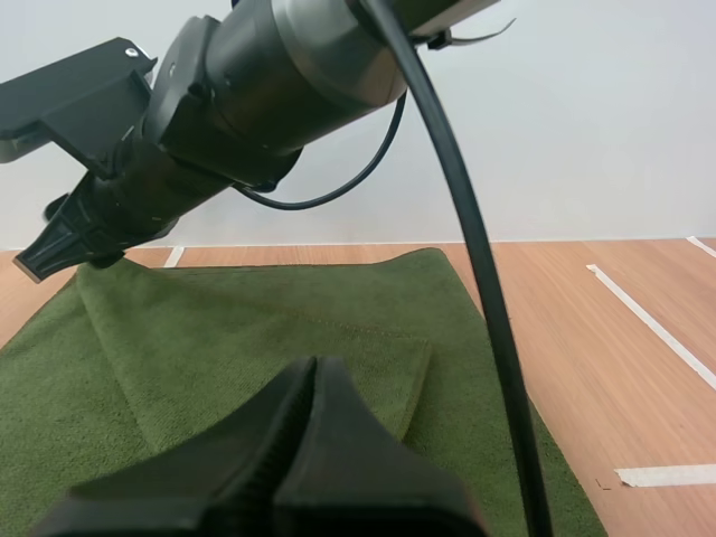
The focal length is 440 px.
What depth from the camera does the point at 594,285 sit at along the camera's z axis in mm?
431

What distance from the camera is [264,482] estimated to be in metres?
0.065

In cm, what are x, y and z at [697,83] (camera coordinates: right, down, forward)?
(33.6, -18.5, 43.6)

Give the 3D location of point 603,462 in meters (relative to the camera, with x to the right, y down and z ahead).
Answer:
(0.142, 0.118, 0.257)

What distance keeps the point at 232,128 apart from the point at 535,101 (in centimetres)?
35.0

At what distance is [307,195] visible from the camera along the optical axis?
18.32 inches

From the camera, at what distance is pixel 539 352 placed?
13.47 inches

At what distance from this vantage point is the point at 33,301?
0.384 meters

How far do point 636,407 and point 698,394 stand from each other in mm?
54

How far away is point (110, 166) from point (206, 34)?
11.4 centimetres

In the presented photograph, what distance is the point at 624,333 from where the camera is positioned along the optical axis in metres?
0.365

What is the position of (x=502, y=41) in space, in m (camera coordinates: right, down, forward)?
(0.128, -0.209, 0.402)

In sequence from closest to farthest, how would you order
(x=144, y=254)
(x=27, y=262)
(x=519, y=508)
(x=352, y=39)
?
1. (x=352, y=39)
2. (x=519, y=508)
3. (x=27, y=262)
4. (x=144, y=254)

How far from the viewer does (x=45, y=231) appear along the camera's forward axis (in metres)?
0.277

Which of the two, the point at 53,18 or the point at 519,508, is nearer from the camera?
the point at 519,508

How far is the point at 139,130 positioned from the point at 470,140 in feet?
1.063

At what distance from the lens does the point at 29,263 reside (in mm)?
271

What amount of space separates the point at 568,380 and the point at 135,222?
317mm

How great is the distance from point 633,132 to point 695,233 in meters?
0.175

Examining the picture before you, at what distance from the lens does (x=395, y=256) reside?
0.476 metres

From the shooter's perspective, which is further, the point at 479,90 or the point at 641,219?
the point at 641,219

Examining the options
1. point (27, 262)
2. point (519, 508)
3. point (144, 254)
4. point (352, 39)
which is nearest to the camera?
point (352, 39)

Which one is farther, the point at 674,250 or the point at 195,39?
the point at 674,250
